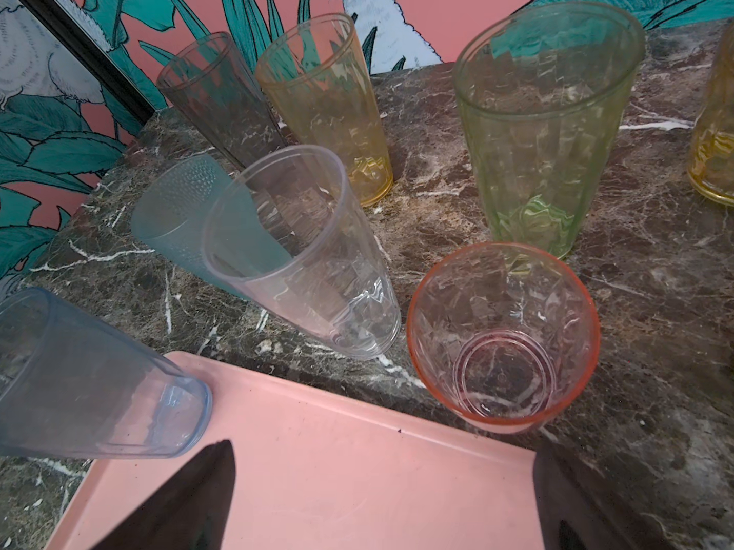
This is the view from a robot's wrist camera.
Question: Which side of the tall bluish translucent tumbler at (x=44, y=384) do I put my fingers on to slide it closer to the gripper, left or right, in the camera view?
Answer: Left

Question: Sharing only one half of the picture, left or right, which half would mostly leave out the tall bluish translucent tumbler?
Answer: Right

